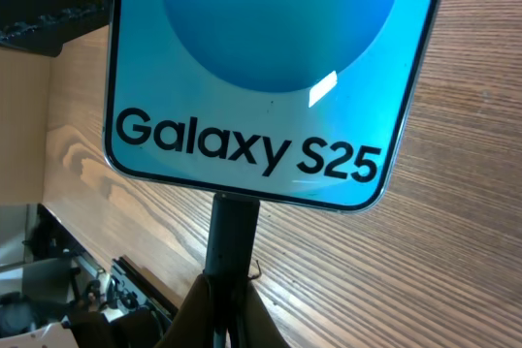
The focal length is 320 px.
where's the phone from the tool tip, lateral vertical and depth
right 0.8cm, up 6.0cm, forward 0.1cm
